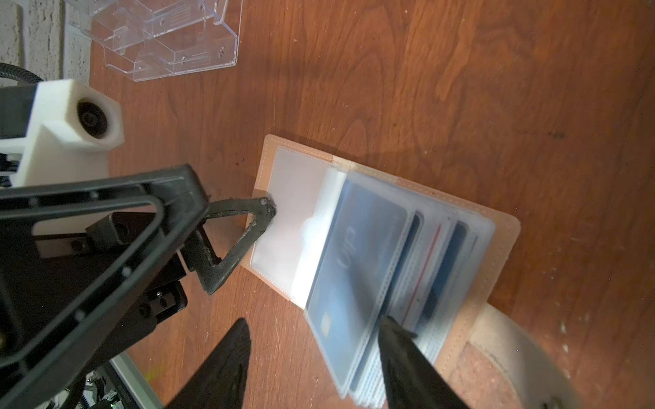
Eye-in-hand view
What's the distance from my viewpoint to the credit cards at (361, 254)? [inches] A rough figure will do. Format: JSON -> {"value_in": 5}
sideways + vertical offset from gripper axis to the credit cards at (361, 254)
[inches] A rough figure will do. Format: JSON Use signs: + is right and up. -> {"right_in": 1, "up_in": 0}
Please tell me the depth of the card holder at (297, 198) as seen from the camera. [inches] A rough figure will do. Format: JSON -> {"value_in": 7}
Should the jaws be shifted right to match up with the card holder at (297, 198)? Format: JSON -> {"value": false}
